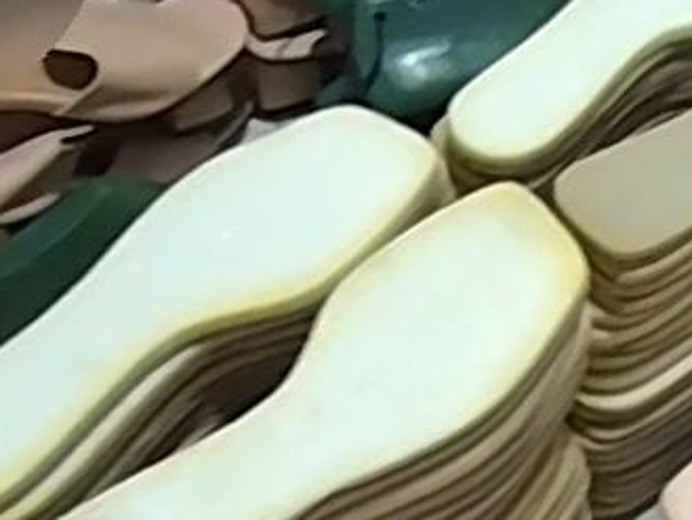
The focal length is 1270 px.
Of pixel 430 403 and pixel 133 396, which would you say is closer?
pixel 430 403

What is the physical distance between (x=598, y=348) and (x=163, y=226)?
19.4cm

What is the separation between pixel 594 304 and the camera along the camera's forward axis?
0.525 metres

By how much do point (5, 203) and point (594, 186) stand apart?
1.294 feet

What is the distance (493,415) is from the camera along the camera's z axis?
0.472 metres

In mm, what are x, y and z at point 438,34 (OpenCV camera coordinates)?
(55, -132, 755)

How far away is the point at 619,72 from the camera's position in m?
0.590

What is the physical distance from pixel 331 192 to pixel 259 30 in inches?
14.56

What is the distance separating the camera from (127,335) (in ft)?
1.654

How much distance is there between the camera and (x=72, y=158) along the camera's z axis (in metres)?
0.809

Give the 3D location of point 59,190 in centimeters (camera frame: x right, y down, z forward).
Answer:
(-17.2, -4.1, 81.0)

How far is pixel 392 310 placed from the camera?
481 mm

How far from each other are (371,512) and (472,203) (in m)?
0.134

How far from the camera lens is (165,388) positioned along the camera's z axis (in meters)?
0.514

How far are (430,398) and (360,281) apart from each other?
0.067 metres

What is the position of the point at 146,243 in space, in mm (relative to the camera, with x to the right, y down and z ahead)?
(-80, -6, 531)

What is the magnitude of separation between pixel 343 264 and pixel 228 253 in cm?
4.5

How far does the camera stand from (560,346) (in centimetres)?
48.8

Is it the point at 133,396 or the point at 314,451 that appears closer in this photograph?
the point at 314,451

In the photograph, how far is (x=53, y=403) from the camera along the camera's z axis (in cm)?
49.4
